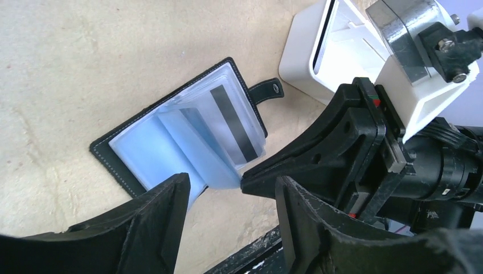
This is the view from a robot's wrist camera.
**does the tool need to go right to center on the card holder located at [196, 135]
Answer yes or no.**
no

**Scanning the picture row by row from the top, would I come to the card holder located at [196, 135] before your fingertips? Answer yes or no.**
yes

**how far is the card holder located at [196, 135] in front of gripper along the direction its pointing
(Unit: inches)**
2.7

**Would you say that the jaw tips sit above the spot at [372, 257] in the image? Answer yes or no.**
yes

